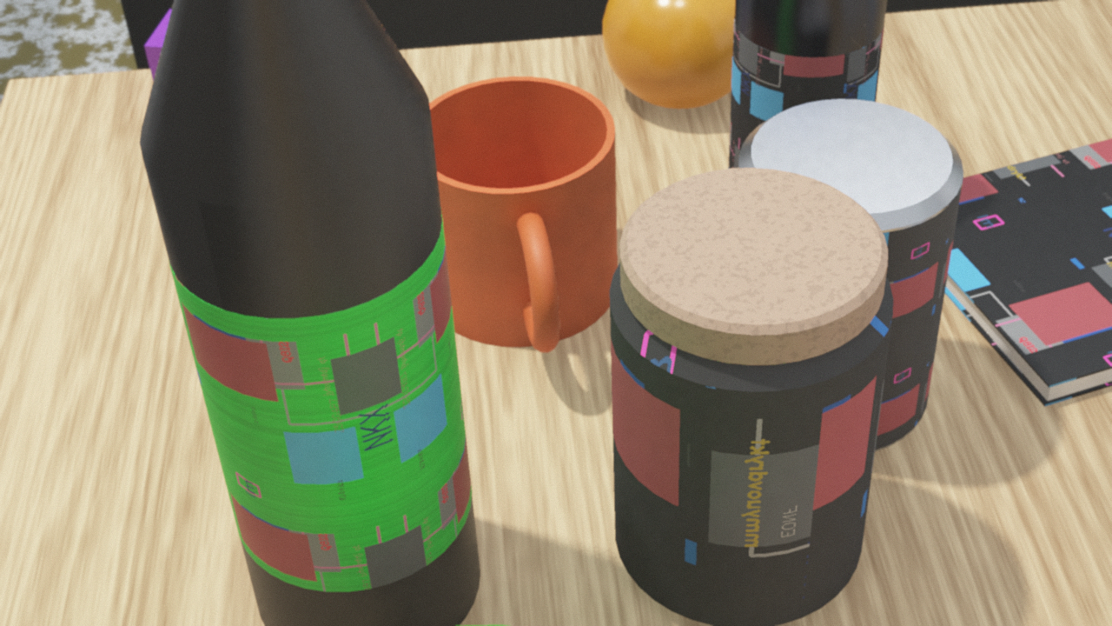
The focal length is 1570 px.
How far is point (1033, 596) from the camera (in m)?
0.52
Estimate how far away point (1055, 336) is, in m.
0.60
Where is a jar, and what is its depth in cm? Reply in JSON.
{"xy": [746, 393], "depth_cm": 43.6}
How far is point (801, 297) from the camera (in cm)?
43.4
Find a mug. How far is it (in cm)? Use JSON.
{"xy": [527, 221], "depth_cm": 57.1}
